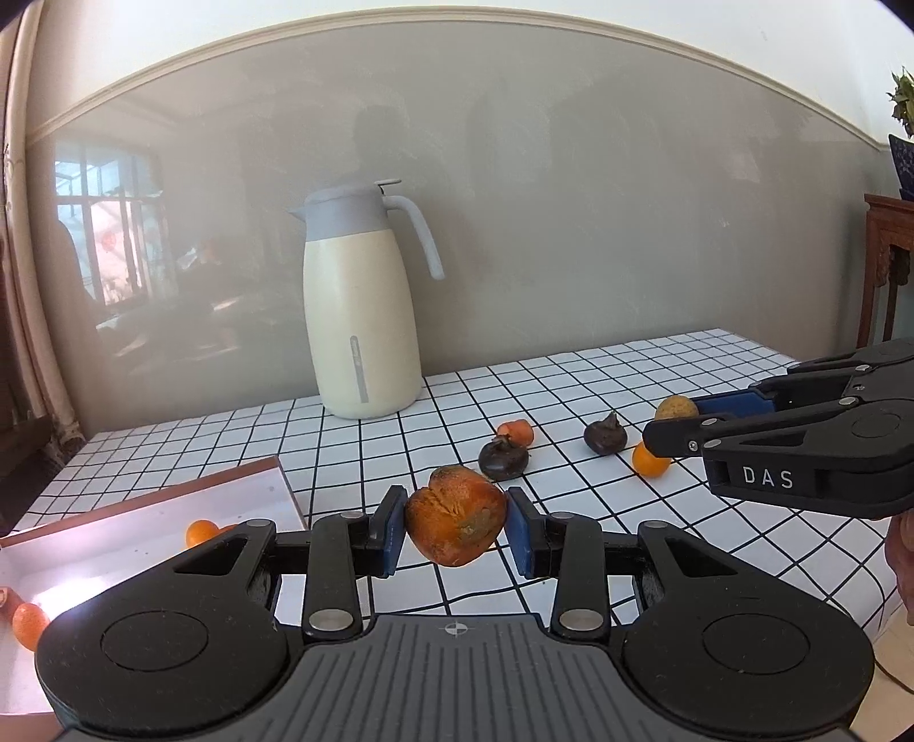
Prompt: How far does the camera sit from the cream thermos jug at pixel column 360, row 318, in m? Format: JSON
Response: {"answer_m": 0.460}

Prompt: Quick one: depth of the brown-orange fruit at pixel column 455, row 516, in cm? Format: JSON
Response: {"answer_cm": 13.3}

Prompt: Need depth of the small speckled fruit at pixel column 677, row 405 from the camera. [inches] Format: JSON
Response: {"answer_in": 7.7}

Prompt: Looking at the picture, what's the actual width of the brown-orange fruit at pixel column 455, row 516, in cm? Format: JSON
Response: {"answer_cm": 3.3}

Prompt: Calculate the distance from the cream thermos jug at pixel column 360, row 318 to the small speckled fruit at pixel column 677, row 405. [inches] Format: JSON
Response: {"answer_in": 14.0}

